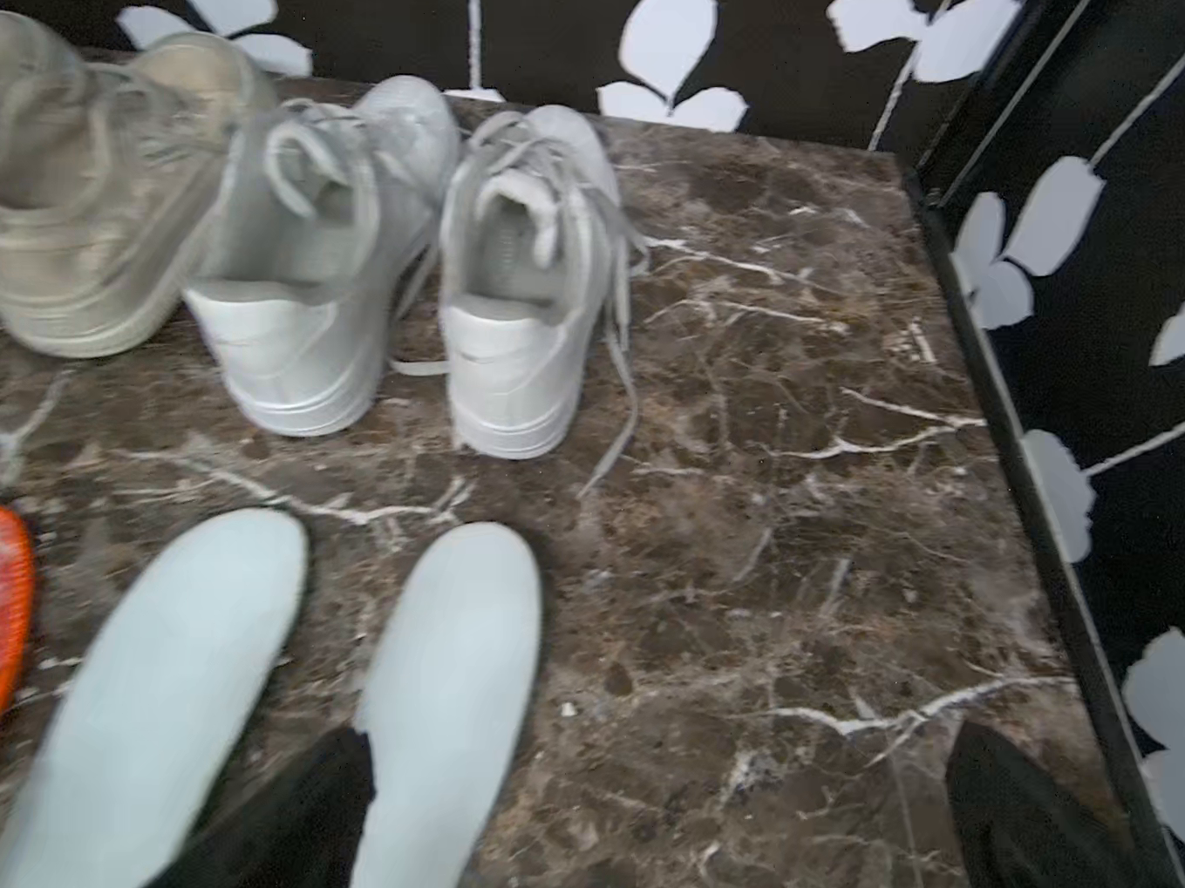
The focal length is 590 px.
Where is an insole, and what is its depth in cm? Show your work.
Location: (152, 715)
Opposite edges: (68, 692), (220, 768)
Apparent size = sqrt((220 - 68)^2 + (768 - 692)^2) = 170 px
Actual size: about 7.9 cm
Distance = focal length * actual size / apparent size = 590 * 7.9 / 170 = 27.4 cm
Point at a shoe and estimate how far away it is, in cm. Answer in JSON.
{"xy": [88, 206], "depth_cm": 31.8}
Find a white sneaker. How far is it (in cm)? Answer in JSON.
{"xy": [332, 192], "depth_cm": 33.7}
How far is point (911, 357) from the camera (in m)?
0.475
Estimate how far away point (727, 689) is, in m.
0.333
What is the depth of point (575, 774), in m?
0.302
